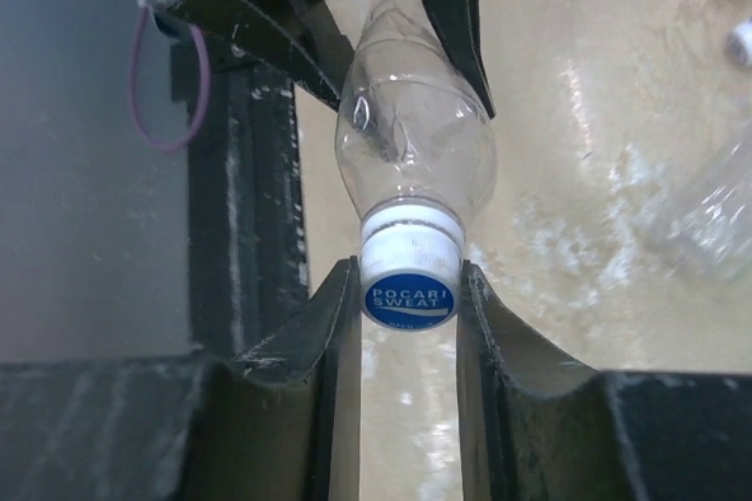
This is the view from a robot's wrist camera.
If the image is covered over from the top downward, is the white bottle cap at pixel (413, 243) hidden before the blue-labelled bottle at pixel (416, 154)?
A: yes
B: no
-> B
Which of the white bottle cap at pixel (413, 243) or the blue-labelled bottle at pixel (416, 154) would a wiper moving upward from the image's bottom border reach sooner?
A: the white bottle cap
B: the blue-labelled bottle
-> A
